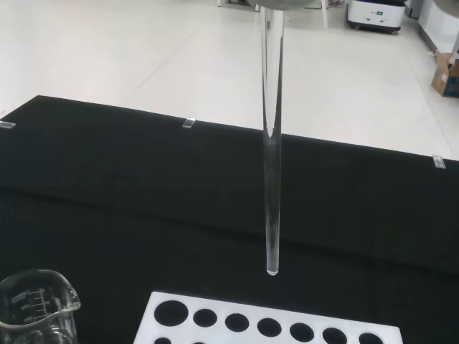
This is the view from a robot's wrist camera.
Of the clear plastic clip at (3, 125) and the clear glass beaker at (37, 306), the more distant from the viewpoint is the clear plastic clip.
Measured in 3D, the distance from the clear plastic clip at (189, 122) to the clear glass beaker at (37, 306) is 550 millimetres.
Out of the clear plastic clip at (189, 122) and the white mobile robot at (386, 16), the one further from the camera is the white mobile robot.
